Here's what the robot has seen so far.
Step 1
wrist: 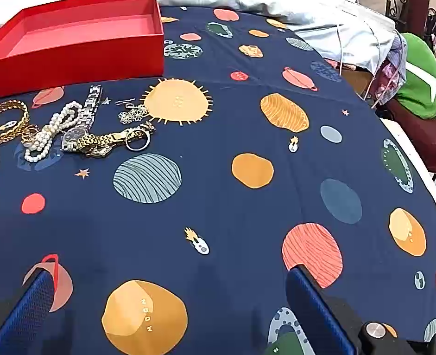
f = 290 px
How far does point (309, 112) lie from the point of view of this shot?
296 millimetres

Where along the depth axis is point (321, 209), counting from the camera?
211 millimetres

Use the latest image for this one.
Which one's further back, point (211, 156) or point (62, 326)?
point (211, 156)

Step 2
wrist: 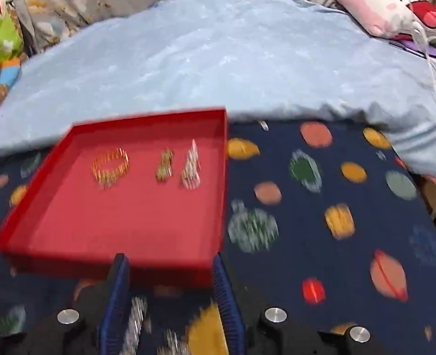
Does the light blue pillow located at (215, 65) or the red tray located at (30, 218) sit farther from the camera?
the light blue pillow

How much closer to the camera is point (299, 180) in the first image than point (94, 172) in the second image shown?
159 millimetres

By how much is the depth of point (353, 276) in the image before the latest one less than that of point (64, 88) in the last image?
382 millimetres

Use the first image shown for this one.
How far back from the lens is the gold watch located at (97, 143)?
215 millimetres

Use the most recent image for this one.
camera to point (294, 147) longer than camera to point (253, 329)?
yep

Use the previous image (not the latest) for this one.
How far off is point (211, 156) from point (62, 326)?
164 millimetres

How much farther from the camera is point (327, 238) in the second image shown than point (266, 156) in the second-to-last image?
38 millimetres

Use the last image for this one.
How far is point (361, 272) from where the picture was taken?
244 millimetres

